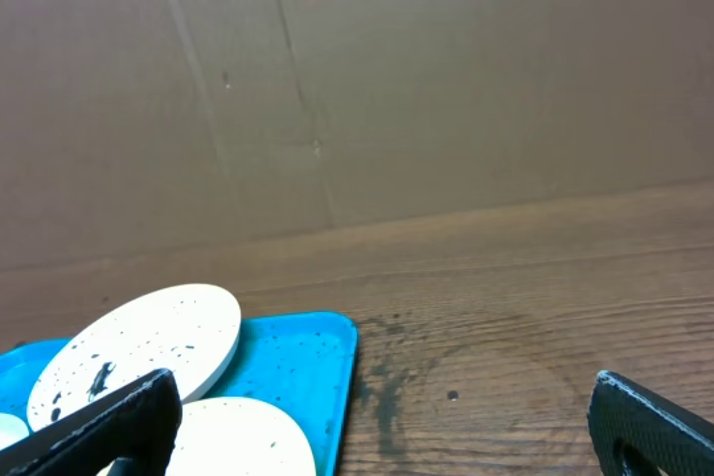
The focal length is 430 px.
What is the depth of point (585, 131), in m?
0.557
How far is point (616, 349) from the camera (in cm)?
33.3
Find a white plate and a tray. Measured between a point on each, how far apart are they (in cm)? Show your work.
White plate: at (172, 331), depth ≈ 43.7 cm
Tray: at (290, 369), depth ≈ 37.6 cm
Gap across the image ≈ 13.6 cm
Depth gap = 43.7 - 37.6 = 6.1 cm
Distance = √(gap across the image² + depth gap²) = √(13.6² + 6.1²) = 14.9 cm
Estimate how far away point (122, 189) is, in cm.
66.5
